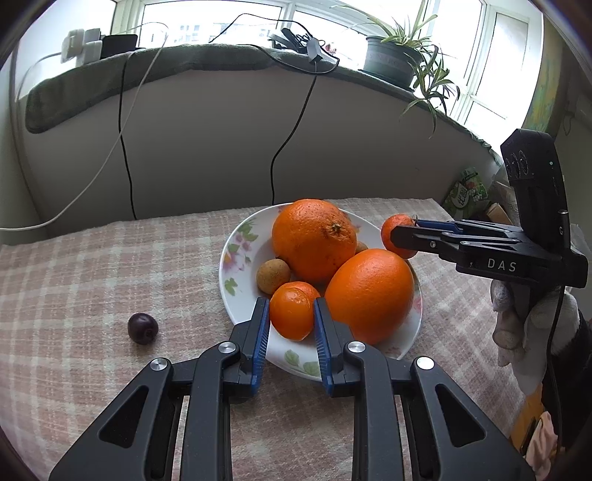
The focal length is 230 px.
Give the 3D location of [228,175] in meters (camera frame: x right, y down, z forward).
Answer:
(-0.106, -0.119, 0.363)

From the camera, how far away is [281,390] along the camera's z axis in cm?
13.9

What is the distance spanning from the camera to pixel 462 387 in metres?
0.145

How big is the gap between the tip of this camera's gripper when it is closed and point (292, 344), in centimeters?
3.7

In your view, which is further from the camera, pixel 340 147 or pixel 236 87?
pixel 340 147

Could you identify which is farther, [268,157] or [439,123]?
[439,123]

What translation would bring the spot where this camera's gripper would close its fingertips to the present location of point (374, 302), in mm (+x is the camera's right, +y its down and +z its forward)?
(52, 1, 3)

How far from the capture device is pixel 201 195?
0.366 meters

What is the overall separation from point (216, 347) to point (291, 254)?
0.106 metres

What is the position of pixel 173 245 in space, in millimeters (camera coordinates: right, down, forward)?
(-119, 0, 209)

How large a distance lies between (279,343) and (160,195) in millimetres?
320

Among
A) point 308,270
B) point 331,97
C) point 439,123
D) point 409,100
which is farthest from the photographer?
point 439,123

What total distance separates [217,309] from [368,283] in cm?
11.9

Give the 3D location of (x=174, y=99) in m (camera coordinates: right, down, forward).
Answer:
(-0.165, -0.205, 0.239)

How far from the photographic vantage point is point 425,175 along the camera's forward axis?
0.569 m

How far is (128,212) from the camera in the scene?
1.045 feet

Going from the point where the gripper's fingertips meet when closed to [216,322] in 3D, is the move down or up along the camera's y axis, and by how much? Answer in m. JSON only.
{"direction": "down", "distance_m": 0.025}

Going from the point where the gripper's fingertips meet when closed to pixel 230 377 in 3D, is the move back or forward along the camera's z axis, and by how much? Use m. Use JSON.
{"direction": "back", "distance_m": 0.063}

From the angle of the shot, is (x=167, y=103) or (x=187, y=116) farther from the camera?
(x=187, y=116)

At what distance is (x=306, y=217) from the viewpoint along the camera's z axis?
0.175m

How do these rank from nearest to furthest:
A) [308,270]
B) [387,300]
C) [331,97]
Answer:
[387,300], [308,270], [331,97]

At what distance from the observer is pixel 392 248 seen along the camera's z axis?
18.5 centimetres

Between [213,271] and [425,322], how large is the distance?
0.222 m

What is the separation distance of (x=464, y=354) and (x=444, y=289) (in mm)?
94

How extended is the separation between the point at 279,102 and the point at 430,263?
327 mm

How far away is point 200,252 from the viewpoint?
211 mm

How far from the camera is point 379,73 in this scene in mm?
382
